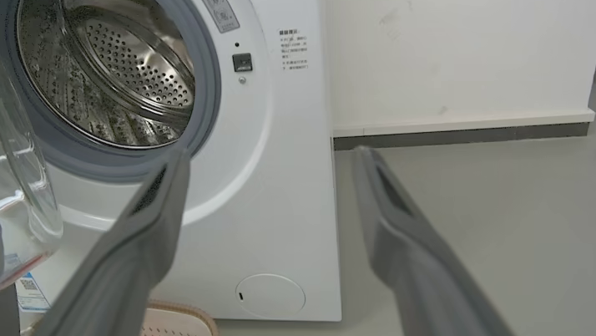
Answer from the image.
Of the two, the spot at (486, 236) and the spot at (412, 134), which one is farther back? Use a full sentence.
Between the spot at (486, 236) and the spot at (412, 134), the one lying at greater depth is the spot at (412, 134).
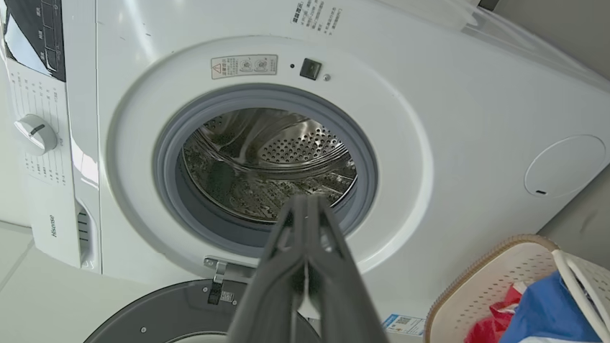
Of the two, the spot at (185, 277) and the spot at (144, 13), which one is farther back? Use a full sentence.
Between the spot at (185, 277) and the spot at (144, 13), the one lying at greater depth is the spot at (185, 277).
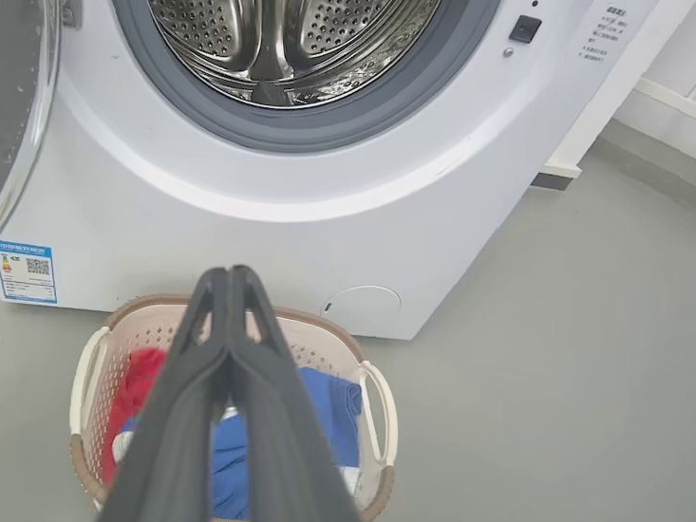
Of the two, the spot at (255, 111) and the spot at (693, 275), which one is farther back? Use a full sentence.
Between the spot at (255, 111) and the spot at (693, 275), the one lying at greater depth is the spot at (693, 275).
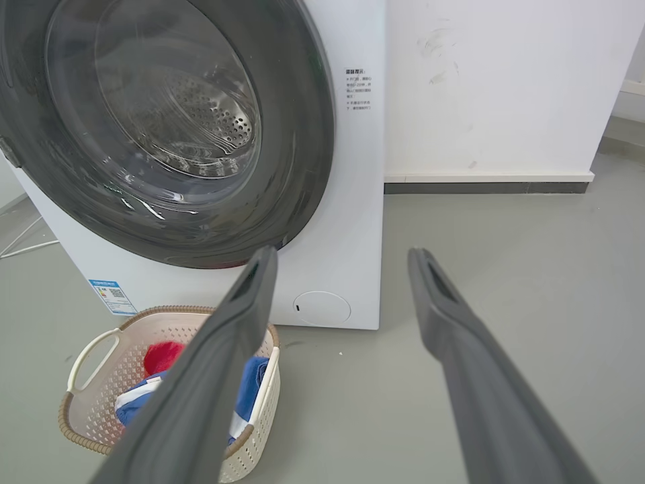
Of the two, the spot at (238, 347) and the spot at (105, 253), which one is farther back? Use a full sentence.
Between the spot at (238, 347) and the spot at (105, 253), the one lying at greater depth is the spot at (105, 253).
